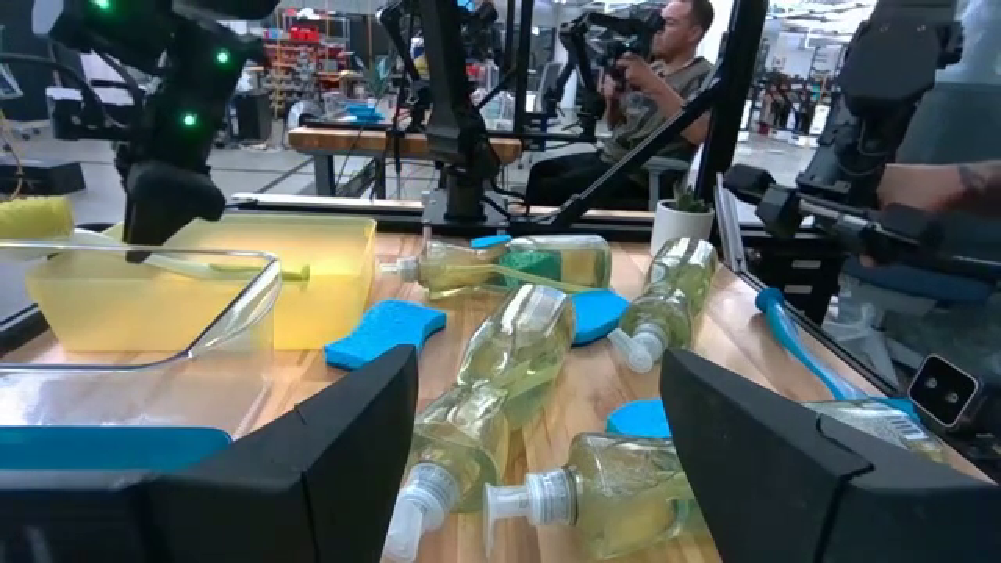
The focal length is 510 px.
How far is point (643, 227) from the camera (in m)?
0.85
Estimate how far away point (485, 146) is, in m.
0.73
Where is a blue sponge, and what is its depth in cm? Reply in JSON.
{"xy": [398, 321], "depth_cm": 47.5}
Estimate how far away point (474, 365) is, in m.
0.38
